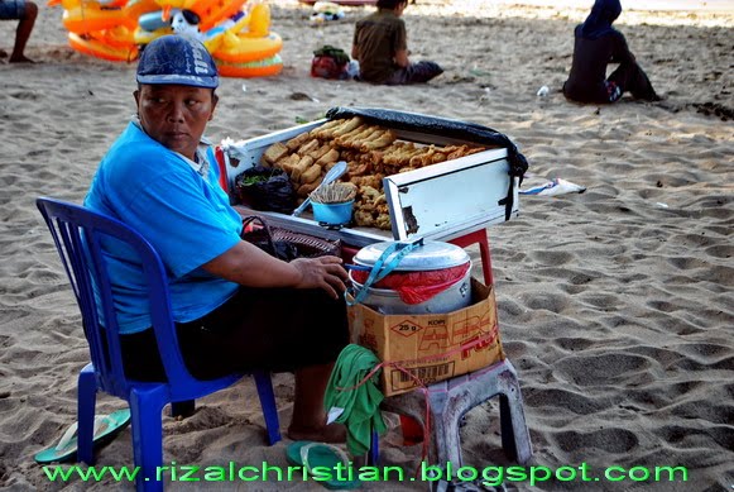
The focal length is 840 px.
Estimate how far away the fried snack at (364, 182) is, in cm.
356.0
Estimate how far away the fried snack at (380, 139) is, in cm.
374.2
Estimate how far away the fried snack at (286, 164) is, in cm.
380.3
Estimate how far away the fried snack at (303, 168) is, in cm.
371.9
